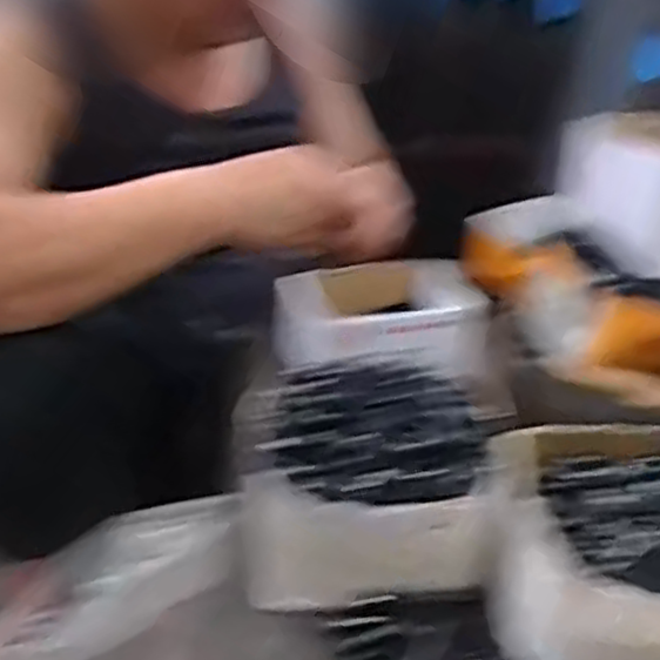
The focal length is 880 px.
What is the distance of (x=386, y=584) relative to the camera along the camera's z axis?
0.496 meters

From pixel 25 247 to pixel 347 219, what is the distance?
32.4 centimetres

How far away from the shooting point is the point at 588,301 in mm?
634

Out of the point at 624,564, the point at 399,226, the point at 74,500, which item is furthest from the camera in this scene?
the point at 74,500

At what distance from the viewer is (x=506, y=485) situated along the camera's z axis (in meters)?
0.500

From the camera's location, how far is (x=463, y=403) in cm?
56.3

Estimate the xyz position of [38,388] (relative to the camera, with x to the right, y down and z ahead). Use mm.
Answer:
(-439, 88, 1376)

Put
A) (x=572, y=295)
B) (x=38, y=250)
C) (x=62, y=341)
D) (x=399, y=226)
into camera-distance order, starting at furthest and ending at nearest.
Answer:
1. (x=62, y=341)
2. (x=399, y=226)
3. (x=38, y=250)
4. (x=572, y=295)

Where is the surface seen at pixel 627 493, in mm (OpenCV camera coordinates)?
(176, 97, 511)

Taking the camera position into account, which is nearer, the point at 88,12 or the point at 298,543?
the point at 298,543

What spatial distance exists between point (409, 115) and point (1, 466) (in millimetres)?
957

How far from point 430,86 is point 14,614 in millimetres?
1222

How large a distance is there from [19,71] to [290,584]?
2.249 ft

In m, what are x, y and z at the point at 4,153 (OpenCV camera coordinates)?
(-0.350, -0.190, 0.987)

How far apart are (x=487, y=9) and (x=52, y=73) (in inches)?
37.51

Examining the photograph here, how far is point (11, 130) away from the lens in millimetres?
981

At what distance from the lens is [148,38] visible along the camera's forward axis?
1.059 meters

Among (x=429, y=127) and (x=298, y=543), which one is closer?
(x=298, y=543)

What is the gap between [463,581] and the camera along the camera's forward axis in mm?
503

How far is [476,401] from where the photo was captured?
565mm

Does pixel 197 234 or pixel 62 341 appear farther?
pixel 62 341

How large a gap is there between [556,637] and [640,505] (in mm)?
100

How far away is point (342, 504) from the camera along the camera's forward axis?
1.542 ft
